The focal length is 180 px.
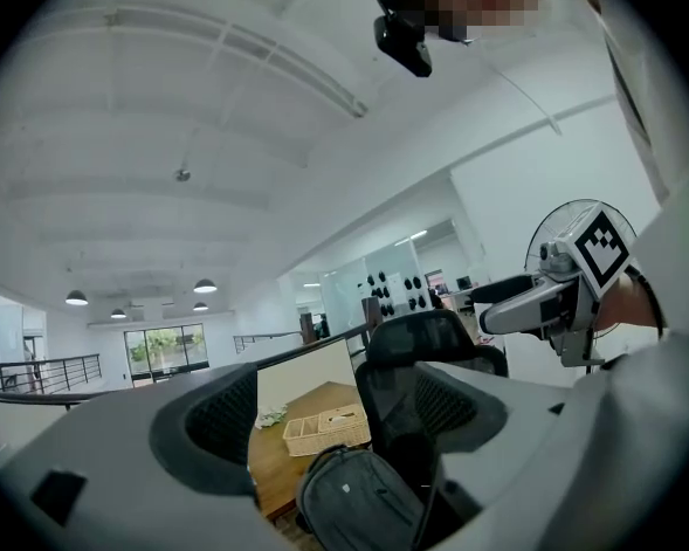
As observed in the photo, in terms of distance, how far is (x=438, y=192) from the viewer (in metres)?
3.076

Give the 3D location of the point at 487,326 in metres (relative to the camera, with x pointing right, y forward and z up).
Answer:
(0.130, 0.134, -0.046)

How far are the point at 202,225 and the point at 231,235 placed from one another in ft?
2.742

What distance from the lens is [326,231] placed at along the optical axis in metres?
2.323

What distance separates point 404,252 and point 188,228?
4824 mm

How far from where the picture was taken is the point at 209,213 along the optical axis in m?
2.985

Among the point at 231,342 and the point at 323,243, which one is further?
the point at 231,342

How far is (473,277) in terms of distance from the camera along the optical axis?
2.203m

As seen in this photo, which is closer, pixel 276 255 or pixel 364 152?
pixel 364 152

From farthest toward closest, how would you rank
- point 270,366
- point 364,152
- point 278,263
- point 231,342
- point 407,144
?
point 231,342 → point 278,263 → point 364,152 → point 407,144 → point 270,366

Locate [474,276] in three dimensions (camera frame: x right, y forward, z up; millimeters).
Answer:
(1820, 2178, -10)

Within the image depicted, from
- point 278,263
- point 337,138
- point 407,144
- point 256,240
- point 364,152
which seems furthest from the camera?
point 256,240

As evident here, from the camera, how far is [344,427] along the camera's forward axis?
497mm

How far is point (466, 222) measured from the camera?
2.860m

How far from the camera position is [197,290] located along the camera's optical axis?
126.06 inches

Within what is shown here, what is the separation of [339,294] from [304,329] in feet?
7.000

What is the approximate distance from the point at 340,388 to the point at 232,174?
333.2 centimetres

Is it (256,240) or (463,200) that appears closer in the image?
(463,200)

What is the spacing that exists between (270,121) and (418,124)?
178.4 centimetres

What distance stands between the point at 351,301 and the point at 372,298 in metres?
2.694

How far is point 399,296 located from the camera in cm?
378.5

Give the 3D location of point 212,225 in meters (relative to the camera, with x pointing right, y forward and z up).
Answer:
(-2.975, 3.349, 1.156)

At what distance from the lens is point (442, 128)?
126.3 cm
